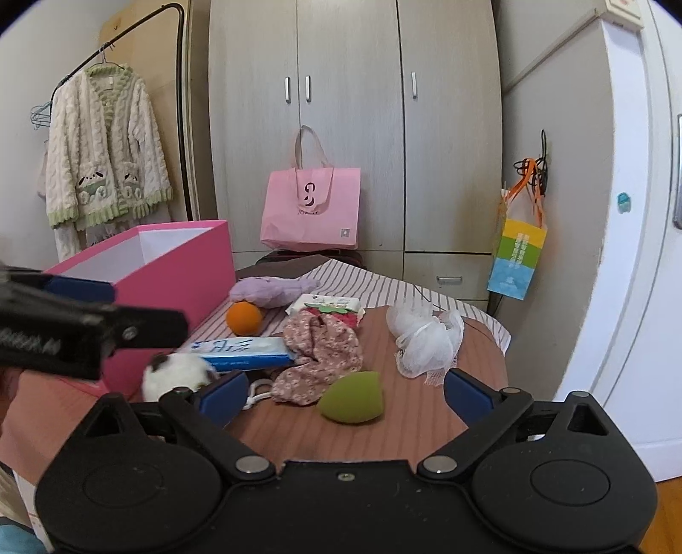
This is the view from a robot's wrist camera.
**pixel (560, 108) further from lens than pixel (297, 86)**
no

**Let me know the depth of pixel (189, 250). Measure in centimeters.**
Measured from the camera, pixel (189, 250) is 35 cm away.

**How far are pixel (189, 250) and pixel (560, 108) from each other? Measure in centimeters.**
In the real scene, pixel (189, 250) and pixel (560, 108) are separated by 79 cm, point to point.

**how far pixel (297, 86) from pixel (221, 279)
Measure in centimeters.**
In the real scene, pixel (297, 86) and pixel (221, 279) are separated by 84 cm, point to point.

**distance from camera to pixel (330, 442)? Measure in centimeters.**
The camera sees pixel (330, 442) at a depth of 23 cm.

**Find out if pixel (500, 171) is farther than 60 cm from the camera**
yes

**In terms of depth, which comes first from the camera: pixel (218, 190) or pixel (221, 279)?**
Of pixel (218, 190) and pixel (221, 279), nearest the camera position is pixel (221, 279).

